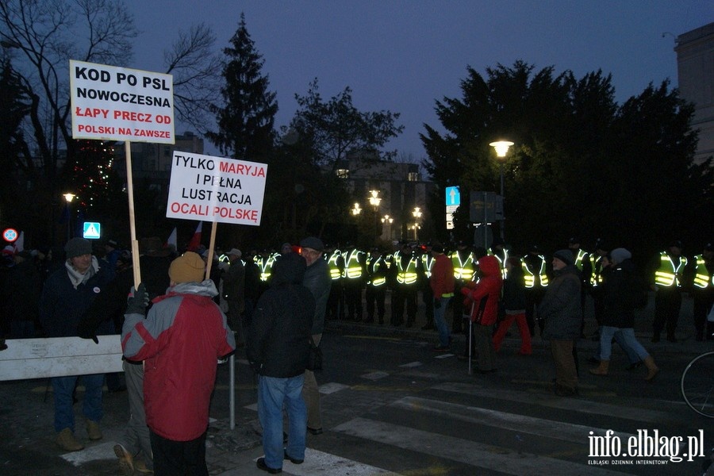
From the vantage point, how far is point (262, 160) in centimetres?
3944

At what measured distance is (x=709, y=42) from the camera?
116 feet

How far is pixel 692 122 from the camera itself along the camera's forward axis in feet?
117

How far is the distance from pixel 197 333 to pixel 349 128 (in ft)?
104

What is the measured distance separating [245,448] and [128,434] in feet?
3.84

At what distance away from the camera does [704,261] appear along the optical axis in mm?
12141

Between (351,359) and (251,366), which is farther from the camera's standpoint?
(351,359)

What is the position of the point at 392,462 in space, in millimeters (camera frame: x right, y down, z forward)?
(319, 2023, 5855)

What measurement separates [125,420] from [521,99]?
924 inches

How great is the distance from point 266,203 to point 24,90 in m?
16.0

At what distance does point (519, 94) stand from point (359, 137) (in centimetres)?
1043

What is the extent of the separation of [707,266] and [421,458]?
855 cm

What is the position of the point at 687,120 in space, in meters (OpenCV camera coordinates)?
(13.73, -4.86, 26.95)

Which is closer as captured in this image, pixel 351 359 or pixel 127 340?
pixel 127 340

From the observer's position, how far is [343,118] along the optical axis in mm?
34844

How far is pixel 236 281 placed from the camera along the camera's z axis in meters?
13.0

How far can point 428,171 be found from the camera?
32219mm

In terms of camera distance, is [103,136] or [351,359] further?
[351,359]

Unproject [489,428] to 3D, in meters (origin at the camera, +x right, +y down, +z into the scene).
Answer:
(1.39, 2.01, 6.84)

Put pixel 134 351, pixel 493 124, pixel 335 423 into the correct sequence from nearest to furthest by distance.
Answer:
pixel 134 351
pixel 335 423
pixel 493 124

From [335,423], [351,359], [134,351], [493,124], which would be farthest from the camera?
[493,124]

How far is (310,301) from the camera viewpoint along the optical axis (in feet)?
18.7

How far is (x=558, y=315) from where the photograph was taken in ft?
27.1
